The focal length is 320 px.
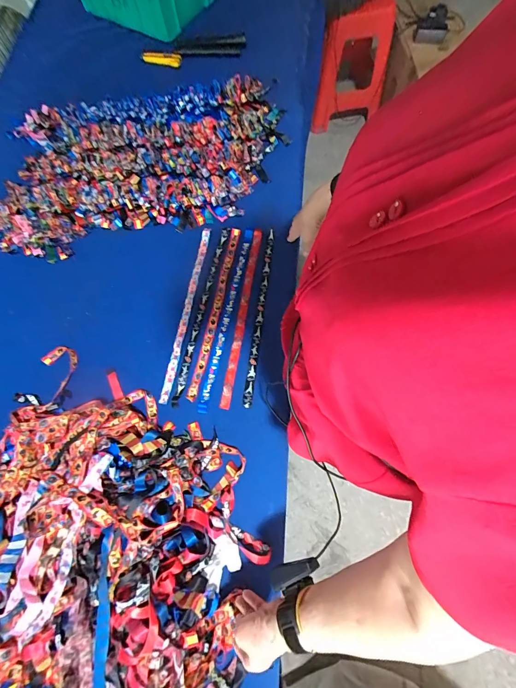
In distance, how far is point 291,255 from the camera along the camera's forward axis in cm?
79.9

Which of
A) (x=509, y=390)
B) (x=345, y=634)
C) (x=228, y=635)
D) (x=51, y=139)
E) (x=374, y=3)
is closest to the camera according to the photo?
(x=509, y=390)

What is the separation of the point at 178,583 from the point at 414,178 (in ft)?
2.14

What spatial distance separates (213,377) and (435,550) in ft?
1.80

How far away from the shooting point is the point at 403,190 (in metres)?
0.21

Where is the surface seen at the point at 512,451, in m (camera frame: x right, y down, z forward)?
(0.123, 0.052, 0.154)

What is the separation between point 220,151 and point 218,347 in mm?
561

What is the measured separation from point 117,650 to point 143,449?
31.2 cm

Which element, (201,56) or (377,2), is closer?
(201,56)

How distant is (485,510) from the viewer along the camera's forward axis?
167mm

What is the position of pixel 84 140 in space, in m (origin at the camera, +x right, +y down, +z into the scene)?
(-0.513, -0.602, 0.939)

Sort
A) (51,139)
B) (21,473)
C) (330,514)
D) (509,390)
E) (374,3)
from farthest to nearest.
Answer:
(374,3) > (330,514) > (51,139) > (21,473) > (509,390)

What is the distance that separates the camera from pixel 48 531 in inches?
21.87

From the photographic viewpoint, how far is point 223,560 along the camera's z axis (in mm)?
584

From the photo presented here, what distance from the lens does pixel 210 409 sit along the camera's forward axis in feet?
2.27

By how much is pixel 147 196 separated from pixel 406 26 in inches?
67.38

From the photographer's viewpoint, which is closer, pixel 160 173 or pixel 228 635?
pixel 228 635

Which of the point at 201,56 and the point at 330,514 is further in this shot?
the point at 330,514

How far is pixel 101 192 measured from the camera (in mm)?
858

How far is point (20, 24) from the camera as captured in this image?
52.56 inches

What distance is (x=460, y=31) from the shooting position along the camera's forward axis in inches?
61.70

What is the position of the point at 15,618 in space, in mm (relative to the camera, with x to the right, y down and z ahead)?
(-423, 479, 554)

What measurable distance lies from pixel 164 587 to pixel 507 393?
60.5 centimetres
